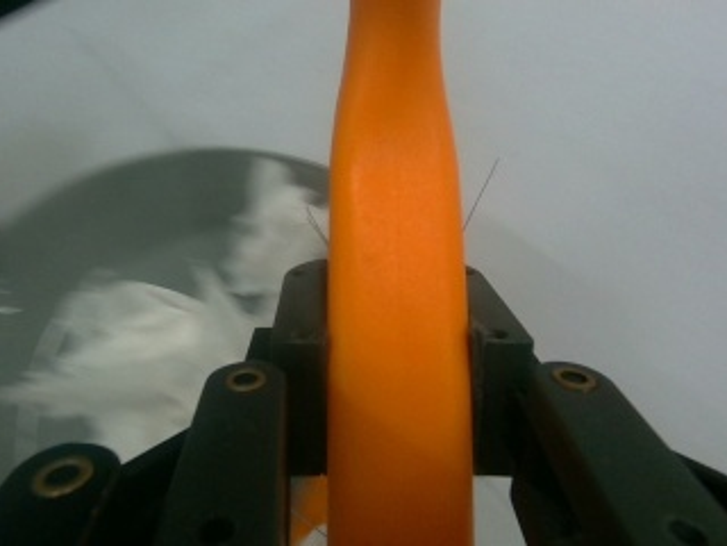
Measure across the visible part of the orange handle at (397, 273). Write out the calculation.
Physical span ≈ 2.3 cm
Edge pixels: (330, 273), (464, 273)
Apparent span = 464 - 330 = 134 px
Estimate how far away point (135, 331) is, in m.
0.193
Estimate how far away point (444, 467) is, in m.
0.074
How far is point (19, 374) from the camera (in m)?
0.193
